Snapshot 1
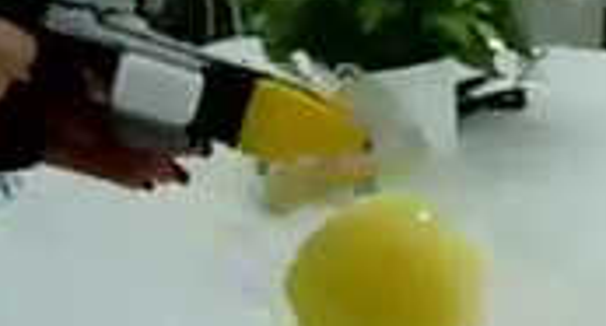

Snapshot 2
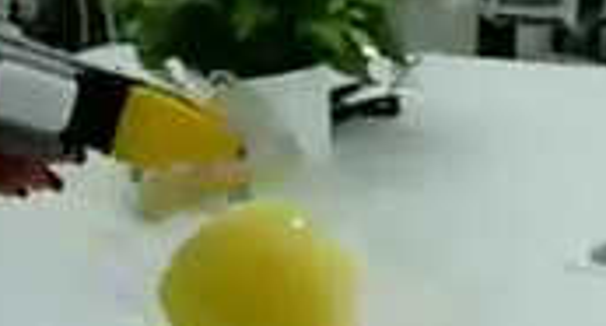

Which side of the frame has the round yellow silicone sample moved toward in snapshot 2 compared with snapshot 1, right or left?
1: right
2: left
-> 2
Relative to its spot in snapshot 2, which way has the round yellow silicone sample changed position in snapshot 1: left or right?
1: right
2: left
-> 1
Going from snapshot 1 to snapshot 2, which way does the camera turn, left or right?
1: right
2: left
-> 1
